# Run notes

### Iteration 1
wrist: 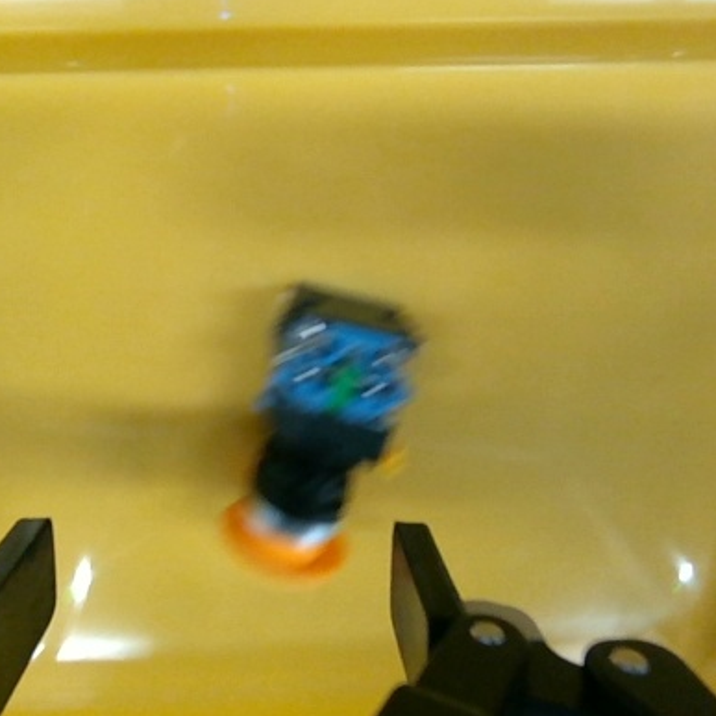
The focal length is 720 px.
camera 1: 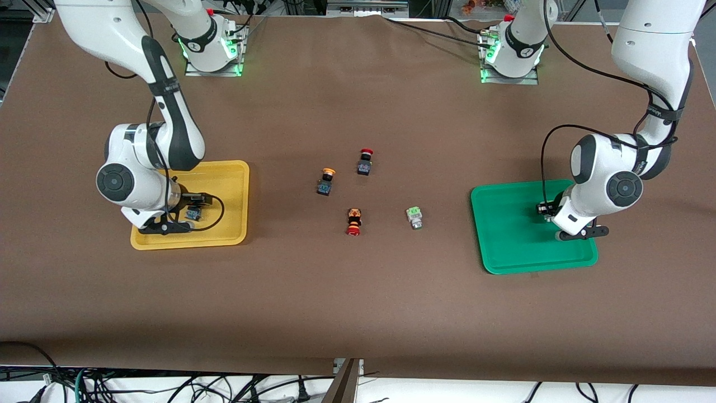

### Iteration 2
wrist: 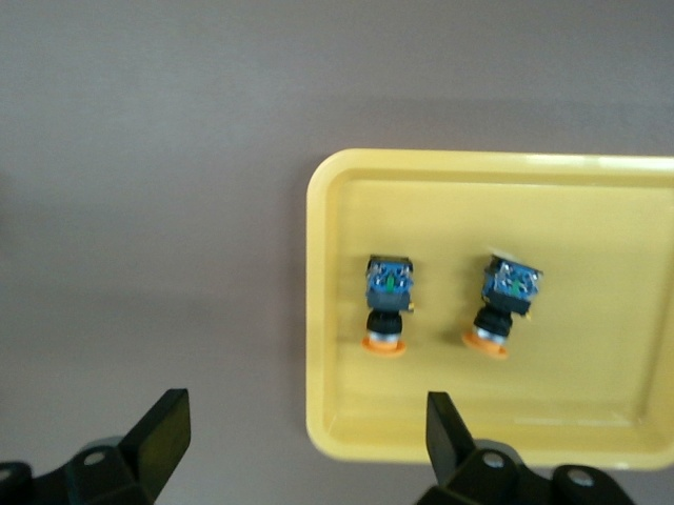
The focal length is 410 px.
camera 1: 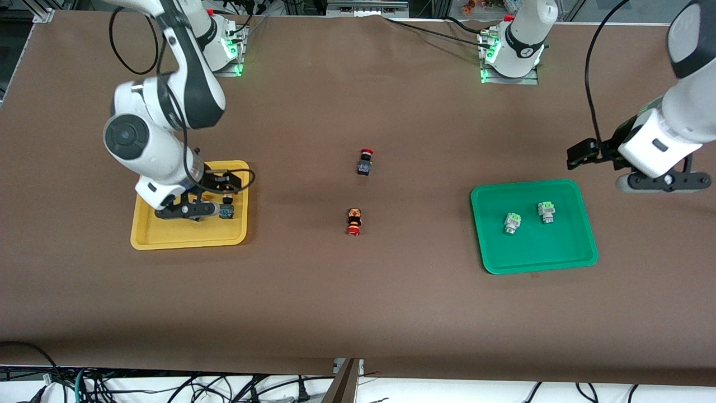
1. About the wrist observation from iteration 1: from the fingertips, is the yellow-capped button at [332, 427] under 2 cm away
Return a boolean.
False
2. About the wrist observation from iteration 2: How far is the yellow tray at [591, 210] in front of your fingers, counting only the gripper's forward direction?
Approx. 17.5 cm.
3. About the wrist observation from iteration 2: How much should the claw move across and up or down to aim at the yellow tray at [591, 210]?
Right 21.9 cm, up 7.5 cm.
